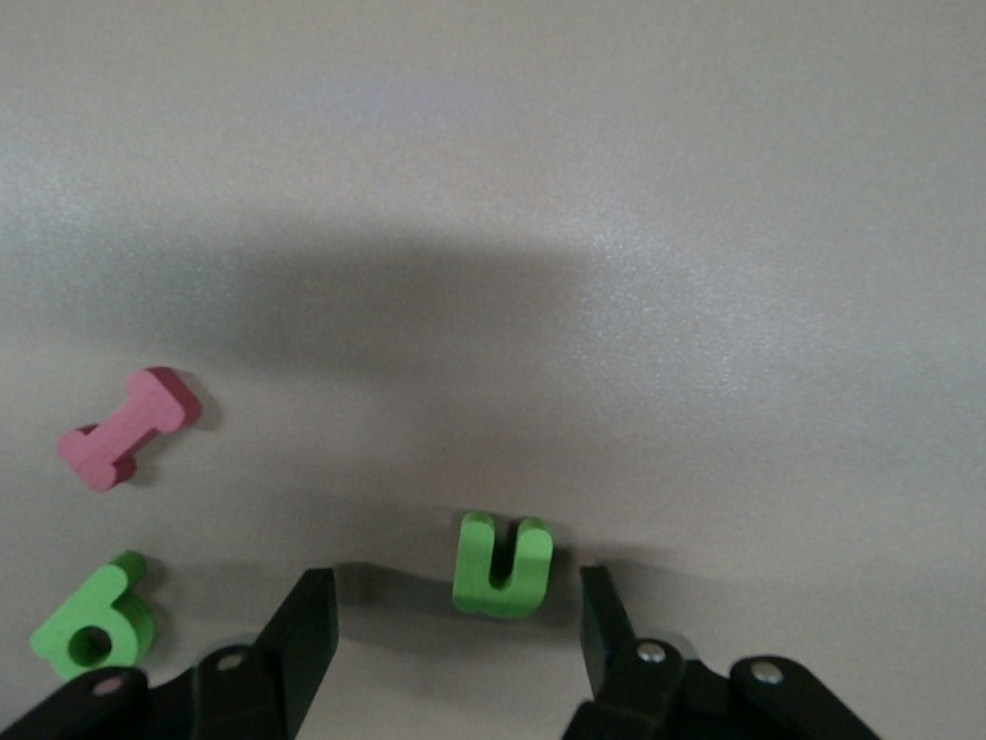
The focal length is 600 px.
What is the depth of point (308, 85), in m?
0.141
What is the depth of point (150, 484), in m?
0.152
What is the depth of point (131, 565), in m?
0.151
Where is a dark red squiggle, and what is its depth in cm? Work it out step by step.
Pixel: (130, 427)
Endpoints: (77, 475), (182, 382)
Size in the image = √((182 - 77)² + (475 - 382)²) = 140 px
Physical size ≈ 3.4 cm
Distance from the camera = focal length · physical size / size in the image = 600 · 3.4 / 140 = 14.6 cm
